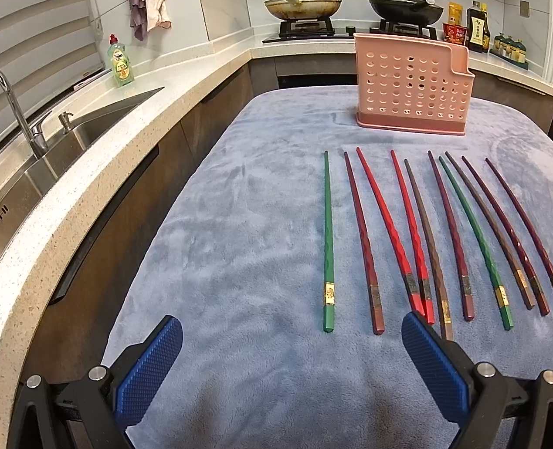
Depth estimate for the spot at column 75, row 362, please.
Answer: 9.3 in
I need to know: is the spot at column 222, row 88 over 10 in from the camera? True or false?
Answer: true
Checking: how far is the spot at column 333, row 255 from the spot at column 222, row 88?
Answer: 23.2 in
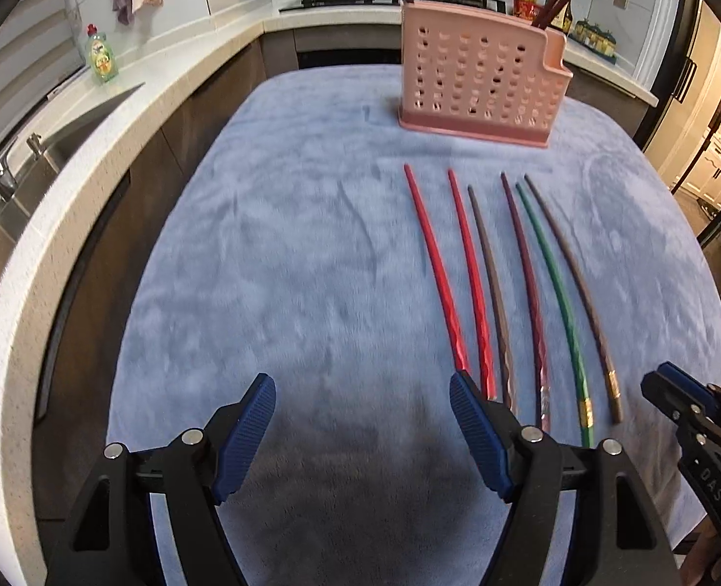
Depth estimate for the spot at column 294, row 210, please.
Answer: 9.5 in
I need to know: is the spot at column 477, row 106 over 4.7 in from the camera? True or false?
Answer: true
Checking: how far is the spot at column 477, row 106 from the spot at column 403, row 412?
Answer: 11.6 in
